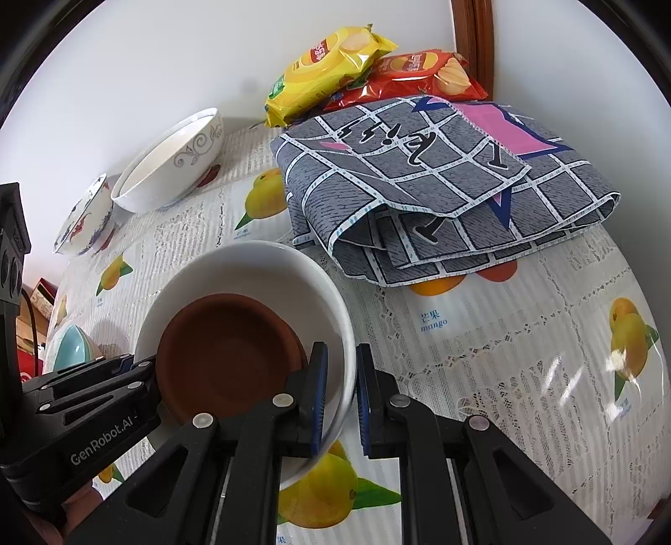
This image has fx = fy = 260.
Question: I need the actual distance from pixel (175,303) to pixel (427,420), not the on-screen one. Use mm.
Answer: 139 mm.

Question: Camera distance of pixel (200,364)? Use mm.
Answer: 114 mm.

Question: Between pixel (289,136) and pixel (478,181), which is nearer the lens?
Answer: Pixel (478,181).

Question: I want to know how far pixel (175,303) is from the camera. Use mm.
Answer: 128 mm.

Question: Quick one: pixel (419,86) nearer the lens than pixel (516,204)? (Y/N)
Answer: N.

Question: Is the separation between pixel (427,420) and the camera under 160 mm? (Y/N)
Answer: Y.

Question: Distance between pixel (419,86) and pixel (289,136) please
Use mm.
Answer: 166 mm.

